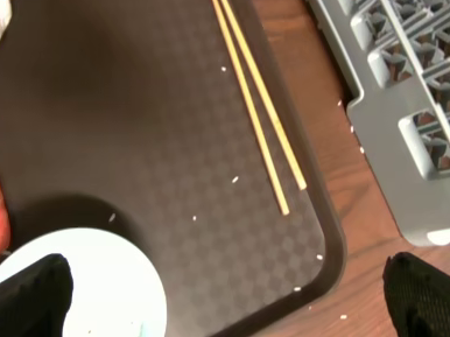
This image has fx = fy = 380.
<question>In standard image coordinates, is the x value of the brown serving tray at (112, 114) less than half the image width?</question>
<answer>yes</answer>
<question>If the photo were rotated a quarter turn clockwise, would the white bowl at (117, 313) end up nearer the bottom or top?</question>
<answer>top</answer>
